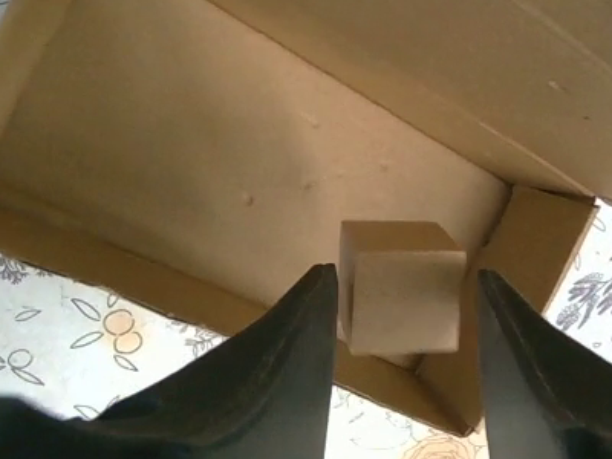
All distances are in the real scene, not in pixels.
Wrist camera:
the spot at (0,104) to the spot at (317,320) dist = 13.8 centimeters
the spot at (354,227) range from camera = 16.8 centimeters
the spot at (484,81) vs the spot at (315,384) depth delta = 3.1 centimeters
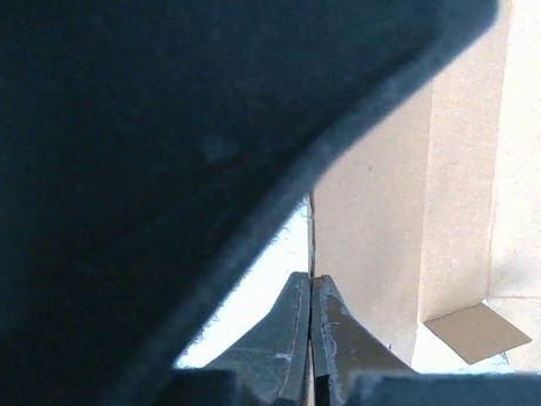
the spot at (474,352) to the spot at (314,340) dist = 19.6 centimeters
the spot at (483,117) range from camera = 26.4 centimeters
the spot at (458,254) vs the spot at (314,340) depth delta = 17.7 centimeters
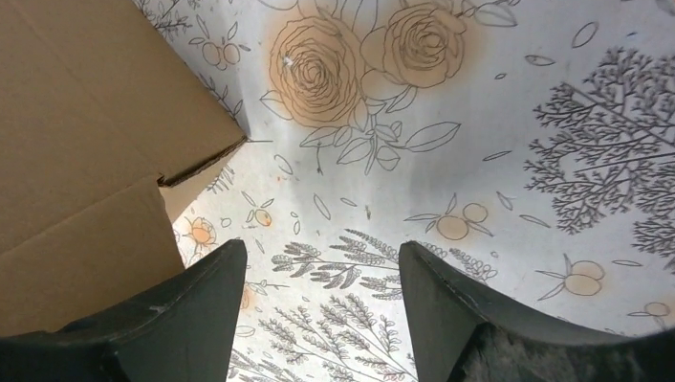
the spot at (348,65) to the spot at (487,135) dist = 5.3 centimeters
the spot at (584,305) range from camera = 14.9 centimeters
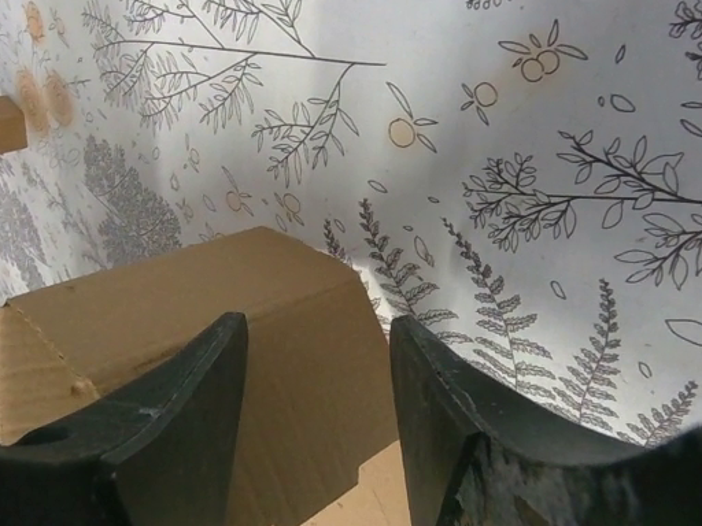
the spot at (528,111) to the spot at (332,59) dist = 6.1 centimeters
the spot at (528,111) range from camera = 13.5 centimeters
